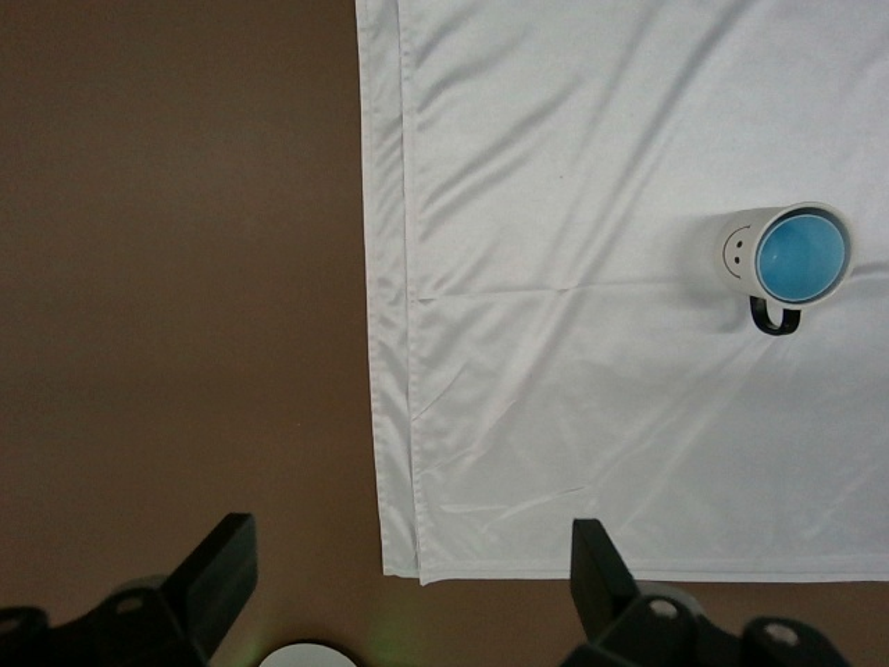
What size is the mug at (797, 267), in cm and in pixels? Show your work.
Actual span ≈ 10.7 cm
Opposite edges: (744, 212), (826, 297)
Span in the image = √((826 - 744)² + (297 - 212)²) = 118 px
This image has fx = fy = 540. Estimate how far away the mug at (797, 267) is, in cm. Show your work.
Depth = focal length · actual span / span in the image = 540 · 10.7 / 118 = 49.0 cm
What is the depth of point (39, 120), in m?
0.541
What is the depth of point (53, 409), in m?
0.608
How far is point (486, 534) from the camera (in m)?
0.634
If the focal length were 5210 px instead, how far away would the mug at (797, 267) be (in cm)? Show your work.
Depth = focal length · actual span / span in the image = 5210 · 10.7 / 118 = 472.4 cm
